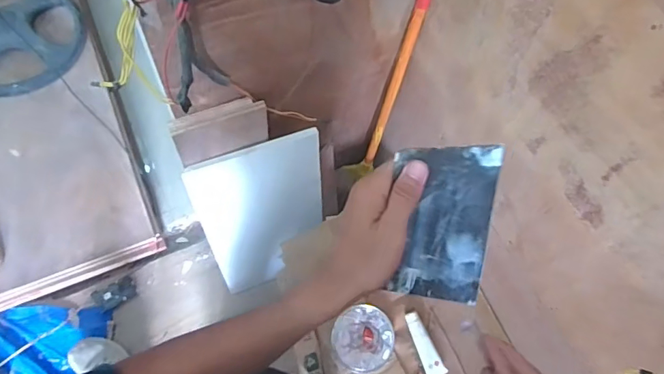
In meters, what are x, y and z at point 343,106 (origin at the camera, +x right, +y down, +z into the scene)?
(0.032, -0.226, 1.344)

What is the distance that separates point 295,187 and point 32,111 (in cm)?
99.3

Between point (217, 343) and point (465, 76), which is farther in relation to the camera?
point (465, 76)

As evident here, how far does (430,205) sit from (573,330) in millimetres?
829

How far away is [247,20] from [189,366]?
2.081ft

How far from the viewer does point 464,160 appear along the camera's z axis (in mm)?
394

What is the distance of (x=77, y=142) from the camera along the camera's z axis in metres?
1.570

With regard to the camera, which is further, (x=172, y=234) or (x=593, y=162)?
(x=172, y=234)

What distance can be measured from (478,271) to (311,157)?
0.760 metres

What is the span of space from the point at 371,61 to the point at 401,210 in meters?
0.846

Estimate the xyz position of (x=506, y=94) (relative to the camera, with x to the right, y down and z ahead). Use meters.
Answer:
(0.323, -0.171, 0.873)

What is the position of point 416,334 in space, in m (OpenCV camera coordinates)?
(0.213, 0.370, 1.206)

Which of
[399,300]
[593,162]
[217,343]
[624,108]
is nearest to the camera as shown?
[217,343]

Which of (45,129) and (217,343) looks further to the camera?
(45,129)

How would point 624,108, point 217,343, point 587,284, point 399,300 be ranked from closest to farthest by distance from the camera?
point 217,343 → point 624,108 → point 587,284 → point 399,300

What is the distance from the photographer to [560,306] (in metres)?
1.038

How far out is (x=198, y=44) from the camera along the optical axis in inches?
31.99

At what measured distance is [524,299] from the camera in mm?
1168

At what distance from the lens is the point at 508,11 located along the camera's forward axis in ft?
2.589

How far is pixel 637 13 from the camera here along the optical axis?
23.29 inches

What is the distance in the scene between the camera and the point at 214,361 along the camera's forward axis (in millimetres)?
392

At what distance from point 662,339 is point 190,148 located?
94.3cm

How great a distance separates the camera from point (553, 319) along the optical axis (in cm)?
108.8
